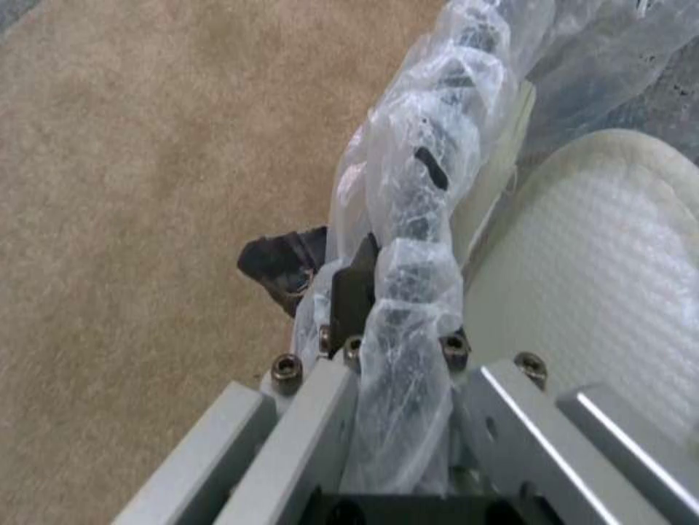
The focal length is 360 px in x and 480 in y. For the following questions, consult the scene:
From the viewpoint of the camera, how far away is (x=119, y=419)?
31.8 centimetres

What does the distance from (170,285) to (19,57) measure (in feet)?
1.013

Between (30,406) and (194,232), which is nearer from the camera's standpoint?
(30,406)

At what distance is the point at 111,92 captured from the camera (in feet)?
1.444

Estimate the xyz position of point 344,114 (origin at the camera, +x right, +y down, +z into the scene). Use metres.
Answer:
(-0.006, -0.161, 0.503)

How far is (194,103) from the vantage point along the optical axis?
459 millimetres

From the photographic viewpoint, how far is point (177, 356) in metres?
0.347

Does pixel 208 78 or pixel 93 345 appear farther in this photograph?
pixel 208 78

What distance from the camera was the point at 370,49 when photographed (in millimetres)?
561

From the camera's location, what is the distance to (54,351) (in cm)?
32.7

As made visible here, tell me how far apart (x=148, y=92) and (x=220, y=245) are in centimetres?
19.3

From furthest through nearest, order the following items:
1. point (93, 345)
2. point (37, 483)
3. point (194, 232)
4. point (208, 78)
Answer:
point (208, 78), point (194, 232), point (93, 345), point (37, 483)

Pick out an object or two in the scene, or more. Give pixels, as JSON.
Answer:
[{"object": "white slipper", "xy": [605, 277]}]

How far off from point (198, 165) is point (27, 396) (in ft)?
0.775

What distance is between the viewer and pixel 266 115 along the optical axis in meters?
0.474

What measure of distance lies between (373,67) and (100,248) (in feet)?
1.347

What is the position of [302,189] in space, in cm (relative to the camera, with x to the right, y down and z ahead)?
(-5.8, -7.1, 44.5)

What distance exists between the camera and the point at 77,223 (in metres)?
0.375
